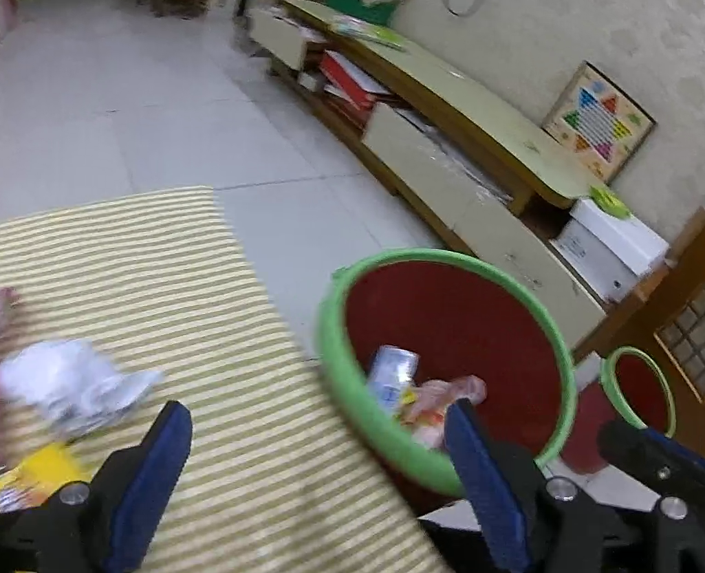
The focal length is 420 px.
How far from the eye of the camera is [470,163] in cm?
113.0

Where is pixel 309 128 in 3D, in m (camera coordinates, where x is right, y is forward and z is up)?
(-0.160, 1.550, 0.609)

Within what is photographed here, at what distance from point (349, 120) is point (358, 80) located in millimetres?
178

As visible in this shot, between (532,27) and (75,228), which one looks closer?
(75,228)

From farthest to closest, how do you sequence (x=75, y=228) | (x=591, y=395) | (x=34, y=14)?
1. (x=34, y=14)
2. (x=591, y=395)
3. (x=75, y=228)

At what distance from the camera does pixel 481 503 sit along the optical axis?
3.43 inches

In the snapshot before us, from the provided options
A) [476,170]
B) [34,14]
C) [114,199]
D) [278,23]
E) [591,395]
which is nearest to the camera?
[114,199]

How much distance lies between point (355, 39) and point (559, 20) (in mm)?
712

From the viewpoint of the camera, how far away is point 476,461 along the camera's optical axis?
9.4cm

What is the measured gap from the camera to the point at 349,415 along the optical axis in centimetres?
27.1

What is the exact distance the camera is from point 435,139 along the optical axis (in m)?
1.18

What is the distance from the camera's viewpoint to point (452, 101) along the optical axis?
1.10m

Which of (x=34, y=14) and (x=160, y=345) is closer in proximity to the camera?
(x=160, y=345)

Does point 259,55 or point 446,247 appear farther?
point 259,55

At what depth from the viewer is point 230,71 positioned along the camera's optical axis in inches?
69.31

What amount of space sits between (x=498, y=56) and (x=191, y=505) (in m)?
1.58

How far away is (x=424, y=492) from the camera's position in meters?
0.27

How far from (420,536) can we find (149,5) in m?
3.56

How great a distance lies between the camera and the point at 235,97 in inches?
62.17

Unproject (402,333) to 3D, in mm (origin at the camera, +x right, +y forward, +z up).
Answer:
(57, 473, -52)

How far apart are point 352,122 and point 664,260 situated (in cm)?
114.0

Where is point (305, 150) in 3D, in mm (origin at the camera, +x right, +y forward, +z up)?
(-161, 1422, 475)

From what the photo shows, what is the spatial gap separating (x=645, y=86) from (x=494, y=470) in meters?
1.36
